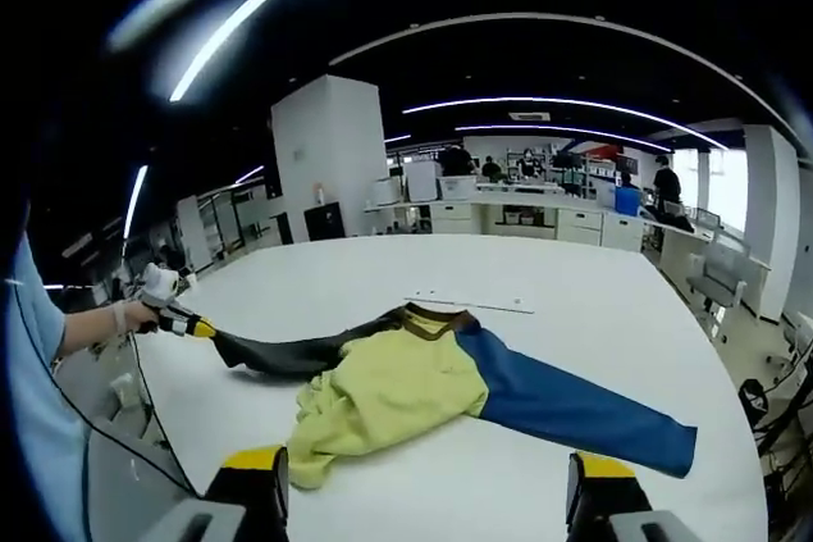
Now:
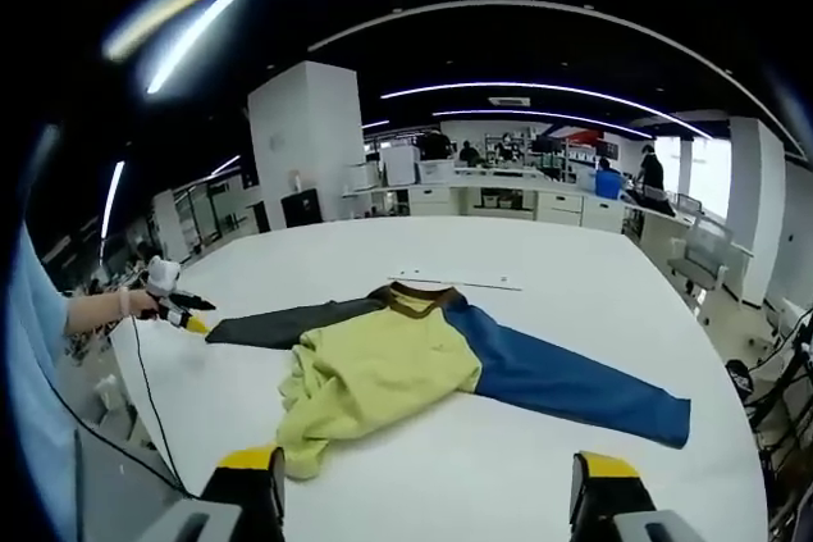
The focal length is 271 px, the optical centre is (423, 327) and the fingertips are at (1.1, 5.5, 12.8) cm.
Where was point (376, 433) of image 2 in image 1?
[381, 452]
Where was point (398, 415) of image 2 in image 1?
[404, 436]
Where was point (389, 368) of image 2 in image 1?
[398, 389]
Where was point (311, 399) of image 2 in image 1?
[322, 415]
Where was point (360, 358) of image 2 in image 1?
[371, 378]
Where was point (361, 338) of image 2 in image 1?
[374, 359]
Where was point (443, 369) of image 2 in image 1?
[450, 392]
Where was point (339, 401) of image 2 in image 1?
[347, 419]
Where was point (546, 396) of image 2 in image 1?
[549, 422]
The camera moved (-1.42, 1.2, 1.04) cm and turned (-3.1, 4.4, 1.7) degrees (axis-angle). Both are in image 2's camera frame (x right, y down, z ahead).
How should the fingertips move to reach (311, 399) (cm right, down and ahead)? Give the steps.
Match in image 1: (322, 415)
Lens distortion: small
Without the rotation = (322, 415) rotated by (3.1, -4.4, -1.7) degrees = (302, 405)
Shift in x = 302 − 311 = -9 px, too small to triangulate
Depth ≈ 27.5 cm
Right of the camera ≈ -12.4 cm
Down from the camera ≈ 7.9 cm
Offset = (right, down, depth) − fingertips = (-12.4, 7.9, 27.5) − (1.1, 5.5, 12.8) = (-13.5, 2.4, 14.7) cm
Between the fingers? no
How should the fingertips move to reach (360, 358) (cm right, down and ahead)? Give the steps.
Match in image 1: (371, 378)
Lens distortion: small
Without the rotation = (371, 378) rotated by (3.1, -4.4, -1.7) degrees = (351, 366)
Shift in x = 351 − 360 = -9 px, too small to triangulate
Depth ≈ 31.6 cm
Right of the camera ≈ -7.6 cm
Down from the camera ≈ 3.6 cm
Offset = (right, down, depth) − fingertips = (-7.6, 3.6, 31.6) − (1.1, 5.5, 12.8) = (-8.7, -1.9, 18.8) cm
Between the fingers? no
